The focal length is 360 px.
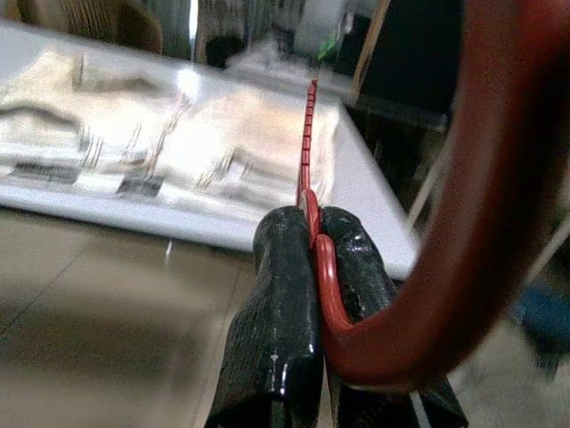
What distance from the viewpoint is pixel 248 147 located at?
0.52 meters

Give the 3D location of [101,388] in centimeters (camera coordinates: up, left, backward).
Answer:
(-41.5, 43.0, -84.6)

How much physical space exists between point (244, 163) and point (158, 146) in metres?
0.10

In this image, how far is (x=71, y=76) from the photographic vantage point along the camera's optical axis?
57.4cm

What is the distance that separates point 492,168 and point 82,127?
0.48 m

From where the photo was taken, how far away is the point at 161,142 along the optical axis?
45.1 centimetres

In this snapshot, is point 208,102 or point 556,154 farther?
point 208,102

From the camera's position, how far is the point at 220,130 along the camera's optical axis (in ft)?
1.81

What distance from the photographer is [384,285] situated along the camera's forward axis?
6.6 centimetres

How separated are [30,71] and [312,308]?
0.70 meters

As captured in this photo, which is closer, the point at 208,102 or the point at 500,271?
the point at 500,271

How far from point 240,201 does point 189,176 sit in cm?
6.6

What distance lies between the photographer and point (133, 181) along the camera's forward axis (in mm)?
377

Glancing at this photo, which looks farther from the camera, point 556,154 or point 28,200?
point 28,200

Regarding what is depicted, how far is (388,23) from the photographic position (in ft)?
3.05

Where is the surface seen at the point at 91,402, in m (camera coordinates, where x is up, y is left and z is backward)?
(-0.432, 0.437, -0.818)

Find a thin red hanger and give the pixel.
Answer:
(481,178)

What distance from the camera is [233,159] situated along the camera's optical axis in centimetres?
45.4
